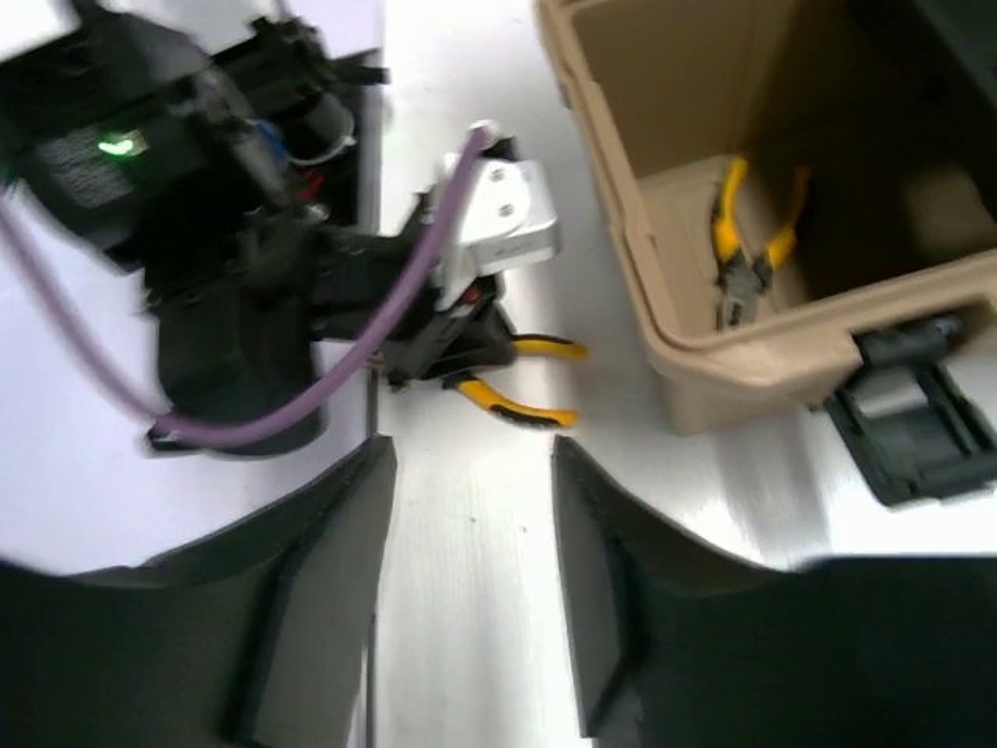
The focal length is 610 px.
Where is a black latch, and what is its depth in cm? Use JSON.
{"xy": [926, 451], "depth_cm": 23.9}
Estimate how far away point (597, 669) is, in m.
0.085
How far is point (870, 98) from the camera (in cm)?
41.3
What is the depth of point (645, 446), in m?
0.395
